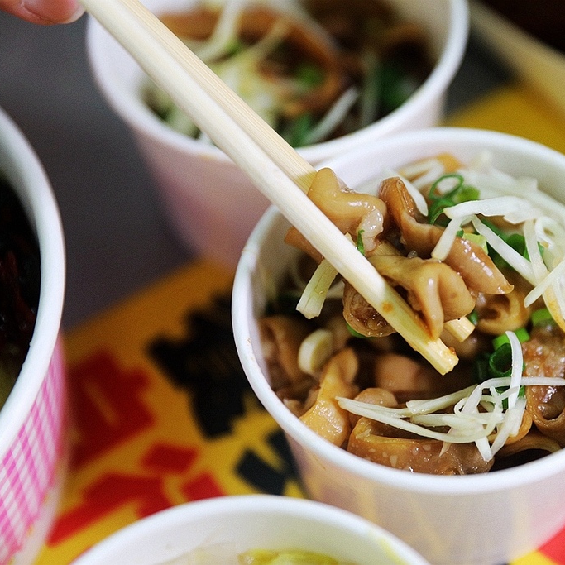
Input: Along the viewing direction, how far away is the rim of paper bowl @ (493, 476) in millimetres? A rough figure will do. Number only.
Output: 330
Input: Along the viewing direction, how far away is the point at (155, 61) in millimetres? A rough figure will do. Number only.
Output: 332
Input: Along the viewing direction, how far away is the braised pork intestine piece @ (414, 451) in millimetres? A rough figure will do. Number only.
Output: 346
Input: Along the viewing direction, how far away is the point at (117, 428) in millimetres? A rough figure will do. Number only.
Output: 420
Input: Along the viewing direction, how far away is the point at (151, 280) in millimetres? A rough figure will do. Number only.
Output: 457
